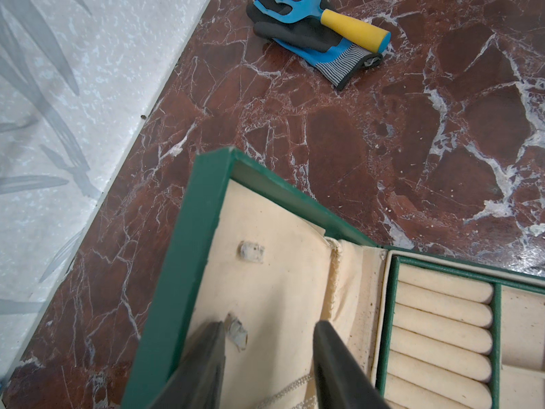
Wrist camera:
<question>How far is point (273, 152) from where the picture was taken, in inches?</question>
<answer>12.8 in</answer>
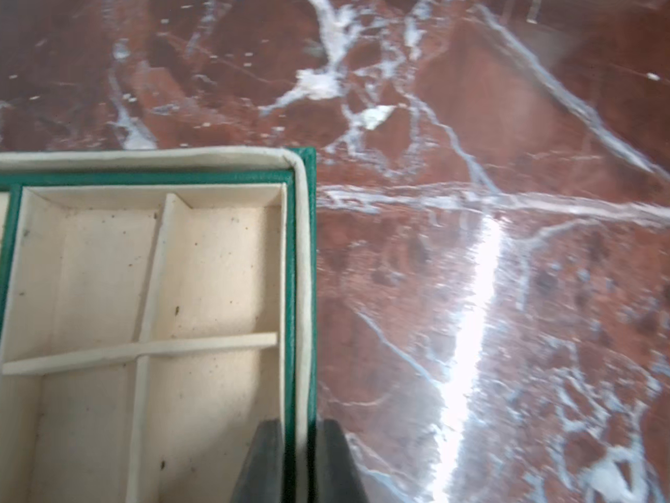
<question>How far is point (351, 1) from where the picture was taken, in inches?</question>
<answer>7.3 in</answer>
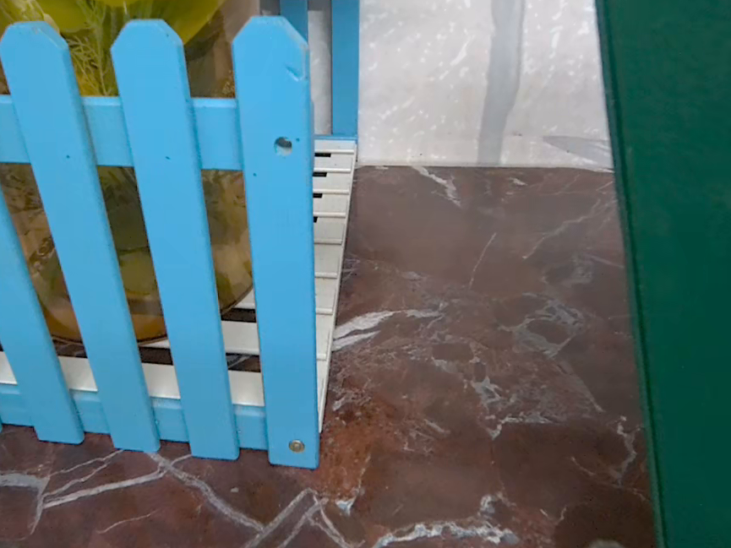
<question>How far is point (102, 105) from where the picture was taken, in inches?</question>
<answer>6.4 in</answer>
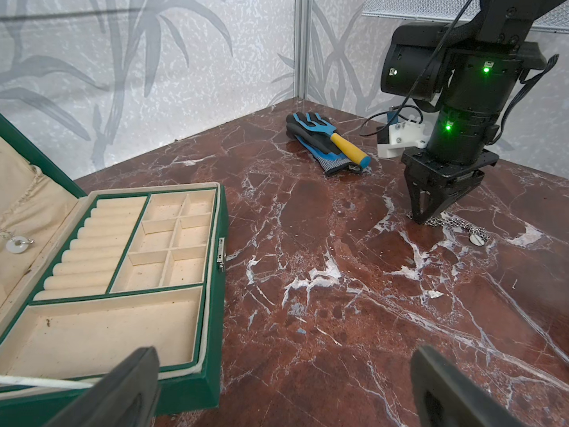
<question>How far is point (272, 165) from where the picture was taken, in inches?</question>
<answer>20.1 in</answer>
